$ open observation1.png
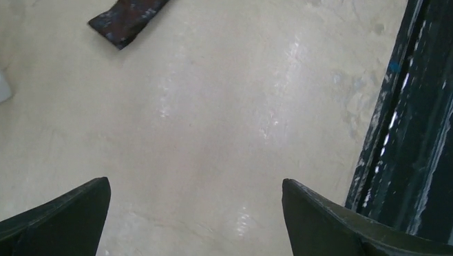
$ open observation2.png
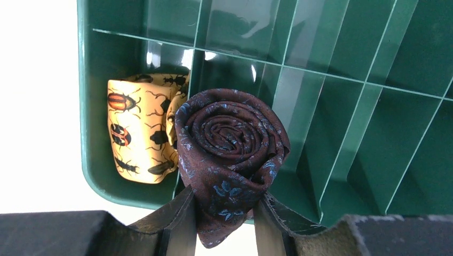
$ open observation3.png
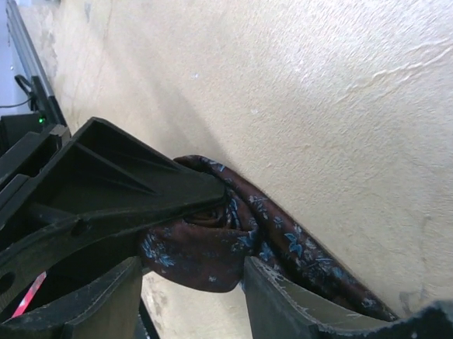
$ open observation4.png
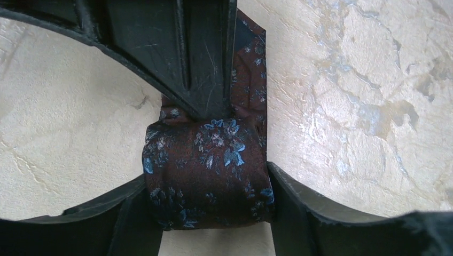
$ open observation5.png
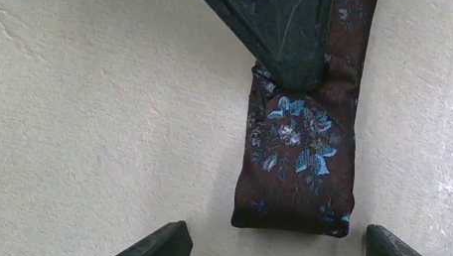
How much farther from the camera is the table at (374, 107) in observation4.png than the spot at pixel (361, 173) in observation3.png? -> 4.1 centimeters.
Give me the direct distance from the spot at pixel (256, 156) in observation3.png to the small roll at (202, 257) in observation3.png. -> Around 5.8 centimeters.
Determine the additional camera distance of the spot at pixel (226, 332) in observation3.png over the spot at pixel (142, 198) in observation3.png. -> Around 6.4 centimeters.
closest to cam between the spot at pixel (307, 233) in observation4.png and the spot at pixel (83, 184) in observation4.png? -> The spot at pixel (307, 233) in observation4.png.
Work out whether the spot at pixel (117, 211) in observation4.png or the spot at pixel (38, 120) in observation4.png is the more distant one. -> The spot at pixel (38, 120) in observation4.png.
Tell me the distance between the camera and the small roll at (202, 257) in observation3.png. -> Around 16.4 centimeters.
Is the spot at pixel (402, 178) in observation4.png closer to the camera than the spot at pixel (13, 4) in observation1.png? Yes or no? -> Yes.
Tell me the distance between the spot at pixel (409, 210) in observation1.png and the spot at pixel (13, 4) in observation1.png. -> Around 45.1 centimeters.
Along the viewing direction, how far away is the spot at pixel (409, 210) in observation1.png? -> Around 33.5 centimeters.
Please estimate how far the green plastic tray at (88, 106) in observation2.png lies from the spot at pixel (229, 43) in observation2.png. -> Around 12.7 centimeters.
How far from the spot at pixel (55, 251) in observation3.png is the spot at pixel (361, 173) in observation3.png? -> Around 12.1 centimeters.
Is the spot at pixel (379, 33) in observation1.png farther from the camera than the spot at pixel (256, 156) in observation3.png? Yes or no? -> Yes.
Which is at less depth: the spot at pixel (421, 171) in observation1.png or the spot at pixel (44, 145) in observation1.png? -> The spot at pixel (44, 145) in observation1.png.
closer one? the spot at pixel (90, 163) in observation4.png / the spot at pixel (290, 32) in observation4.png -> The spot at pixel (90, 163) in observation4.png.
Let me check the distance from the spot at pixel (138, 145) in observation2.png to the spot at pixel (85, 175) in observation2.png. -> Around 4.7 centimeters.
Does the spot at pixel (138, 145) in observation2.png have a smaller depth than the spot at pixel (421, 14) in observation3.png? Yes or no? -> No.
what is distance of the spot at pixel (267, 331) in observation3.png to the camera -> Around 9.6 centimeters.
